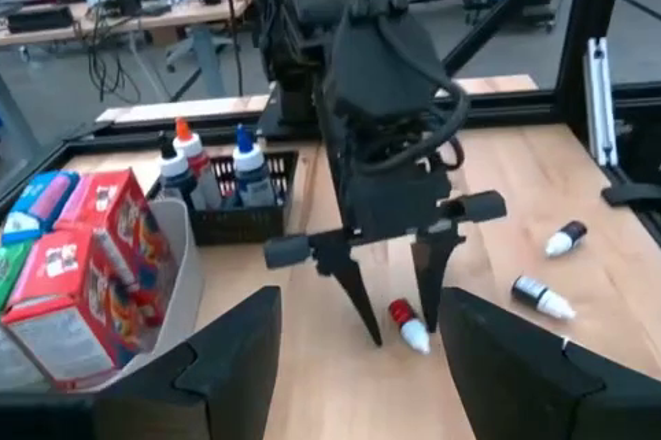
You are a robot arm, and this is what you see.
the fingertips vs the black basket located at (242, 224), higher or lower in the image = lower
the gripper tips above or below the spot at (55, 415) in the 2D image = above
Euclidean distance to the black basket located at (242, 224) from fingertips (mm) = 349
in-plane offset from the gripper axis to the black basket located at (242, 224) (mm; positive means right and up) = (-92, -88)
